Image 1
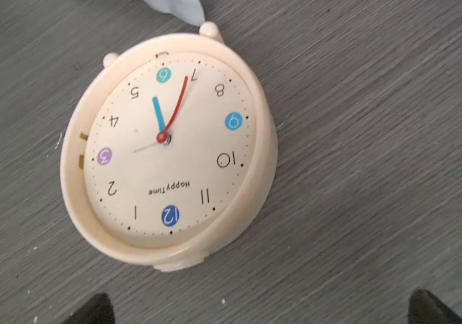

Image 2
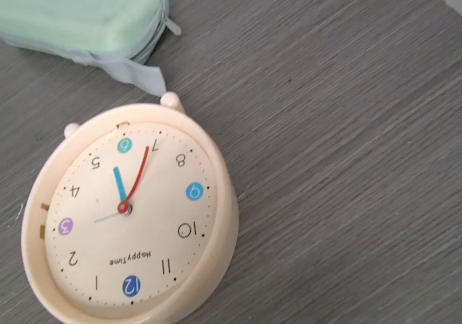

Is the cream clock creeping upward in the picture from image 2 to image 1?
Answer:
Yes.
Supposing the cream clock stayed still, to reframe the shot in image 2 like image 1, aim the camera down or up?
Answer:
Down.
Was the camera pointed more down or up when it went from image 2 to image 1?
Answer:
Down.
